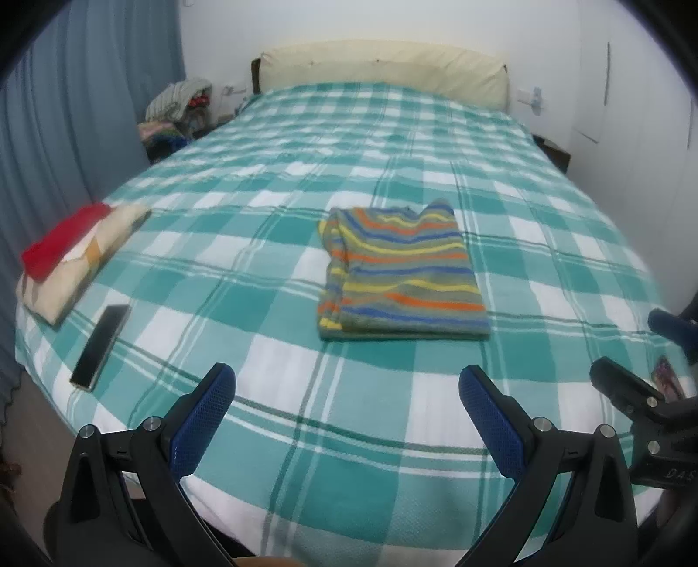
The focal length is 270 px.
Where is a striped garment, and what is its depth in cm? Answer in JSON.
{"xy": [402, 273], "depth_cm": 33.4}
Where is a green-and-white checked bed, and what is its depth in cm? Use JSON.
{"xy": [393, 144], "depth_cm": 81.9}
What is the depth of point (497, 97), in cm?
115.6
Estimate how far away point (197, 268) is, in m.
0.38
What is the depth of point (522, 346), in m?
0.26
